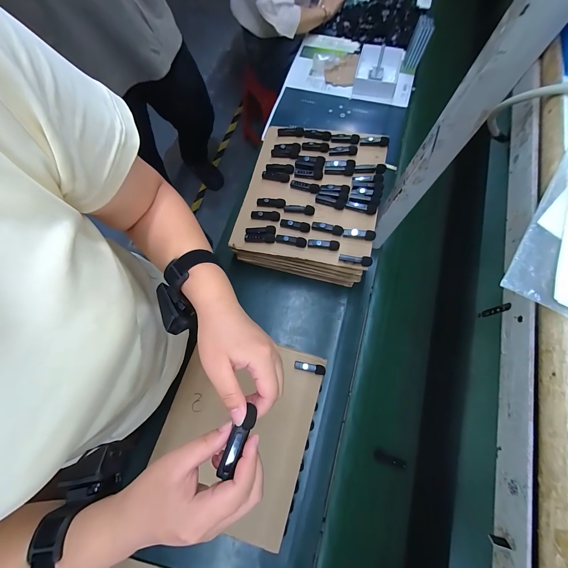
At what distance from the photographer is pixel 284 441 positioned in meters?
0.511

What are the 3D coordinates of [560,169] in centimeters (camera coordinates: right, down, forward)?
(20.1, -8.3, 18.8)

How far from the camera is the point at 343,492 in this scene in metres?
0.599

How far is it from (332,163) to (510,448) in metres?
0.561

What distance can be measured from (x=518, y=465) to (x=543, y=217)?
164 mm

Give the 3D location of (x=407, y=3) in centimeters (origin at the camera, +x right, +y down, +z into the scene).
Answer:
(40.7, -92.2, 85.2)

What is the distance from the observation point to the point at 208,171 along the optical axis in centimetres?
159.7

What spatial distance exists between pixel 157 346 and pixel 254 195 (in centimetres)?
37.9

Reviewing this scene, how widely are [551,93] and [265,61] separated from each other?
115.3cm

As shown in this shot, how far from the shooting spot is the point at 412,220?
66.3 cm

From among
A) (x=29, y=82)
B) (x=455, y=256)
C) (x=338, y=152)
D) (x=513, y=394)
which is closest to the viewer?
(x=29, y=82)

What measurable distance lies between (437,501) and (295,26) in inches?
51.34

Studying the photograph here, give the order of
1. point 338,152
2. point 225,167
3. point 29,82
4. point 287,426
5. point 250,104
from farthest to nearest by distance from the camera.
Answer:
point 225,167 → point 250,104 → point 338,152 → point 287,426 → point 29,82

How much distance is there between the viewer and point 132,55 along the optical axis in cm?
63.9

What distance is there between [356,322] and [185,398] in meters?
0.411

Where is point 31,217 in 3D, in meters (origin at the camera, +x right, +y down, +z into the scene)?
(-0.159, -0.042, 0.163)

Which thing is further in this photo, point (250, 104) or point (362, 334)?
point (250, 104)

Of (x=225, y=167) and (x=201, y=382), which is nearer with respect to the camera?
(x=201, y=382)

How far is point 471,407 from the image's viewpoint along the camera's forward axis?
61.6cm

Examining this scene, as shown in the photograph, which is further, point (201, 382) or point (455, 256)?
point (455, 256)

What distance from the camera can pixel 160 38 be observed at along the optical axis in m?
0.696

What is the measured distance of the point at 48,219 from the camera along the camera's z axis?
171 mm

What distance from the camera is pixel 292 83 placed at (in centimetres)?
85.5
